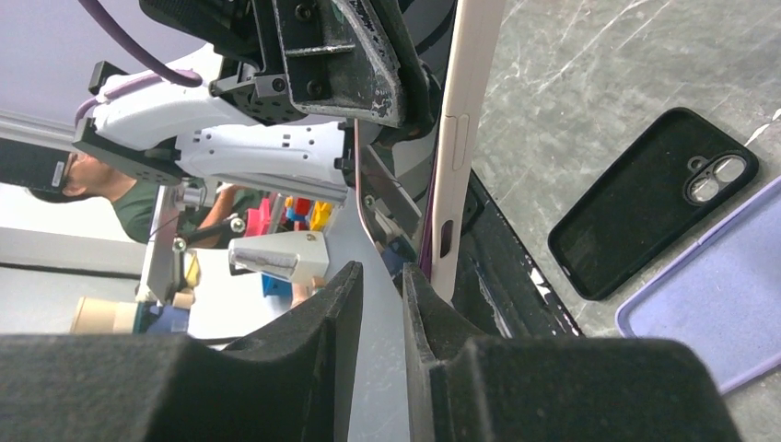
distance from camera to the black case near x=635, y=212 (millimetres) = 305
true width of the black case near x=635, y=212 (millimetres) = 76
